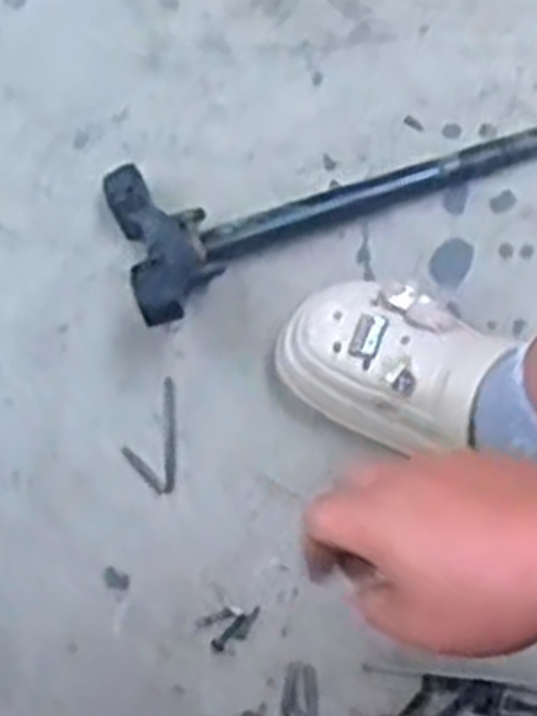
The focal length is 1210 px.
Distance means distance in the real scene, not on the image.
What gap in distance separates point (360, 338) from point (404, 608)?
42.3cm

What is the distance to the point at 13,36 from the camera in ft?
3.709

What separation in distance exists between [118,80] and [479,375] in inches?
17.68

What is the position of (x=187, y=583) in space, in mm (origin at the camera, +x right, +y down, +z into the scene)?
(-62, 172, 911)

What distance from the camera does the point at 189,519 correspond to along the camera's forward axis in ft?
3.047

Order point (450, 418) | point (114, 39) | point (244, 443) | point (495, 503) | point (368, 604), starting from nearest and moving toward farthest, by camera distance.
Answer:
point (495, 503) → point (368, 604) → point (450, 418) → point (244, 443) → point (114, 39)

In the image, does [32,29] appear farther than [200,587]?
Yes

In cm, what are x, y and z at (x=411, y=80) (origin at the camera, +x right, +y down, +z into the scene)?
(12.3, -23.4, 107.0)

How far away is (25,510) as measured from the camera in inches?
37.02

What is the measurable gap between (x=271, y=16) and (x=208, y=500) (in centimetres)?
44.7

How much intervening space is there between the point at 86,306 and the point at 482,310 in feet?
1.047

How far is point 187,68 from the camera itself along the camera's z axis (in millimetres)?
1117

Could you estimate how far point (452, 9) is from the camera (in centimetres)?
109.8

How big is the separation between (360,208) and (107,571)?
0.358 metres

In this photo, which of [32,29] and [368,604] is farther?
[32,29]

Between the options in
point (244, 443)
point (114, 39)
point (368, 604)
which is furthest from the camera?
point (114, 39)

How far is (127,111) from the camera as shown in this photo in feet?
3.565

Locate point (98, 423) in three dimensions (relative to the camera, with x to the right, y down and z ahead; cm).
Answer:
(-13.3, 5.3, 96.1)

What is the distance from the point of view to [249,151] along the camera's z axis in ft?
3.414

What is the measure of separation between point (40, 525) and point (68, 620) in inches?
3.17

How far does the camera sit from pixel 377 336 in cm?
88.7

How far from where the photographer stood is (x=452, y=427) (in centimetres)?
85.8

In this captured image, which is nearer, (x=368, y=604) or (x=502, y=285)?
(x=368, y=604)
